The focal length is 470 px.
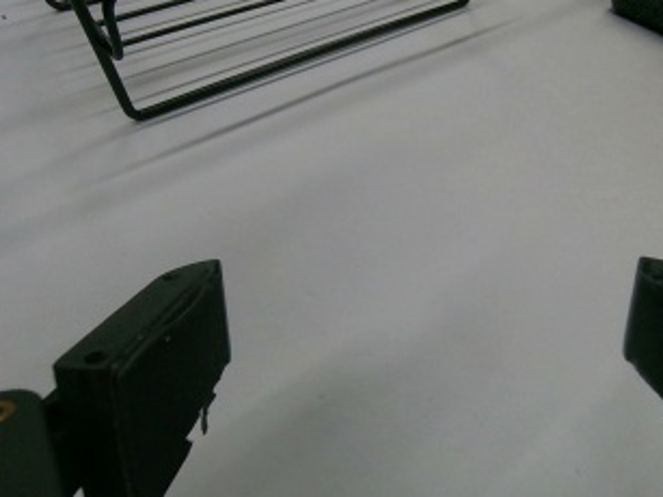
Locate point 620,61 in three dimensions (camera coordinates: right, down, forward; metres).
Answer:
(0.155, -0.100, 0.237)

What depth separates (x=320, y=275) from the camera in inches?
6.29

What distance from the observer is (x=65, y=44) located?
24.3cm

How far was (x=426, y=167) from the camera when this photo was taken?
0.190m

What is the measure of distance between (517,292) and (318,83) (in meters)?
0.135

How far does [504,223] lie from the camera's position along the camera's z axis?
6.75 inches

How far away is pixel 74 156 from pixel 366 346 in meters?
0.140

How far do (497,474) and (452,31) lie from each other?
224 millimetres

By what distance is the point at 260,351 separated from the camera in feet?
0.472

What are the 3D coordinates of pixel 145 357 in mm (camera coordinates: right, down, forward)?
(-25, 15, 67)

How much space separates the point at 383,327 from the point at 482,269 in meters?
0.042

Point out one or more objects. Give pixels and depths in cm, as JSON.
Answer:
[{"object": "rack", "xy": [245, 59], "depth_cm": 23.6}]

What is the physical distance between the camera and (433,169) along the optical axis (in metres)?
0.189

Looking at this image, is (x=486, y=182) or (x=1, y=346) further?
(x=486, y=182)

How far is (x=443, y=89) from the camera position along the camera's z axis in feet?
0.726

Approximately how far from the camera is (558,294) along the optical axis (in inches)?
6.02

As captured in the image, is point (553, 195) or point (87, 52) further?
point (87, 52)

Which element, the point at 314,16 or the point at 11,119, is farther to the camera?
the point at 314,16
